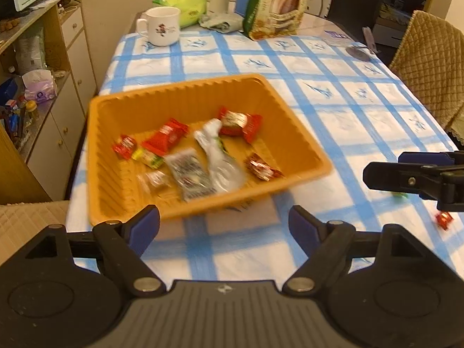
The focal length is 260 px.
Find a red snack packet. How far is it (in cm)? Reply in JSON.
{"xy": [173, 130], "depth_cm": 36.8}
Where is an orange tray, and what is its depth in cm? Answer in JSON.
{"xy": [284, 144], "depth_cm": 36.3}
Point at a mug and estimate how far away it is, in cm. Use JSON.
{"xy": [161, 22], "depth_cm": 55.2}
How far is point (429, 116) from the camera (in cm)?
54.0
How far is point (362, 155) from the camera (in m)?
0.408
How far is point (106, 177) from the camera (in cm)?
28.4
